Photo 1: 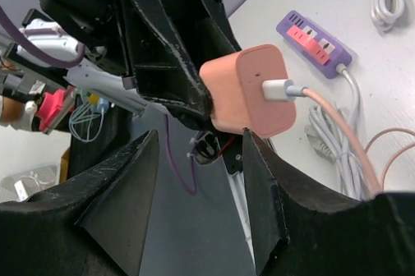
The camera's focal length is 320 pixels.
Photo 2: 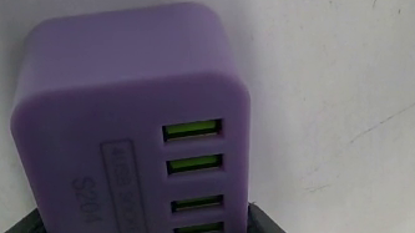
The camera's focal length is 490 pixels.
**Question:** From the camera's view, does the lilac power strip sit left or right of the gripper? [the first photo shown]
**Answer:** right

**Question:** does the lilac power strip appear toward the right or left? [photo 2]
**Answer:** left

